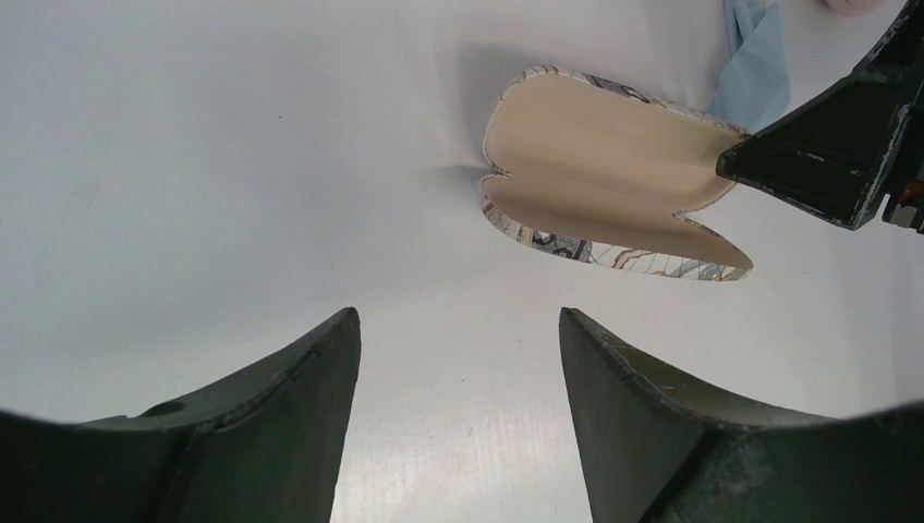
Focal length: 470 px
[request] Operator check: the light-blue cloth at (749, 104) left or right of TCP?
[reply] Right
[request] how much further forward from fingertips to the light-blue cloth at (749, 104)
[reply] Roughly 19.0 centimeters
